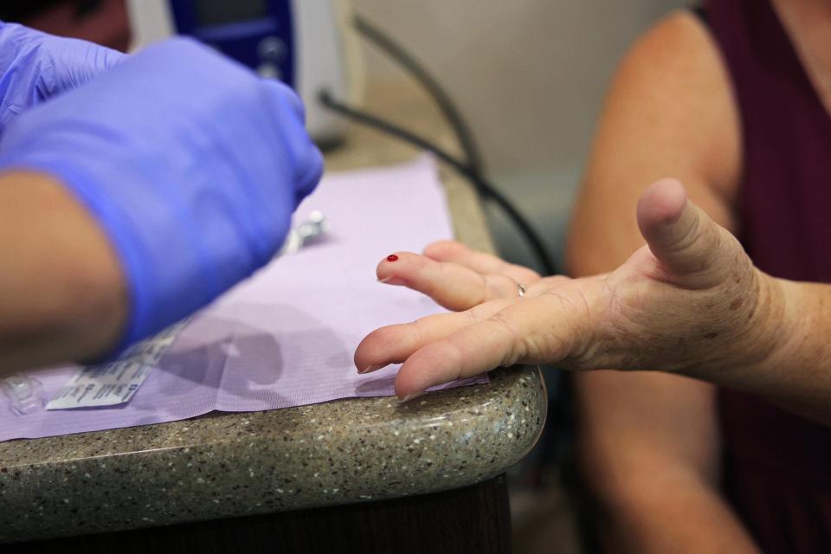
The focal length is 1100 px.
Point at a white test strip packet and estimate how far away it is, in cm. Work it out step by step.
Position in the image: (115, 375)
Opposite edges: (46, 408), (186, 323)
Apparent size = √((186 − 46)² + (408 − 323)²) = 164 px
True size ≈ 6.0 cm
Depth = focal length × true size ÷ apparent size = 1100 × 6.0 ÷ 164 = 40.2 cm
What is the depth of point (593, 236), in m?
0.563
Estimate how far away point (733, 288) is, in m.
0.404
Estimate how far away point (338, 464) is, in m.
0.364
